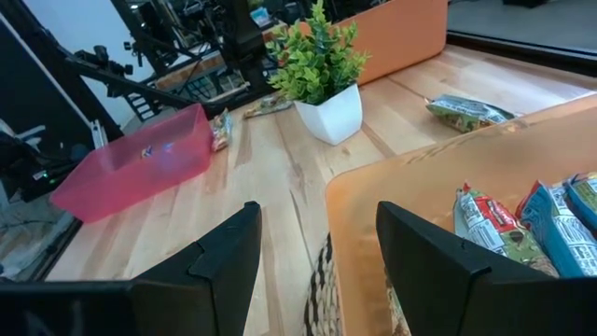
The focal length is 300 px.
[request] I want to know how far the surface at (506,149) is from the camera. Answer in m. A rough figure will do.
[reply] 0.22 m
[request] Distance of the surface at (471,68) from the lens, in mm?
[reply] 450 mm
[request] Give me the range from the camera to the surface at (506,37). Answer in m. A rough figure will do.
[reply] 0.45 m
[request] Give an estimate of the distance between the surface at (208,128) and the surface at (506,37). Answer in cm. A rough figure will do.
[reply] 52 cm
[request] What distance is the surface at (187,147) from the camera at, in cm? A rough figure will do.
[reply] 48 cm
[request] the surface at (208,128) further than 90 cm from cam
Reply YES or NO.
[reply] NO
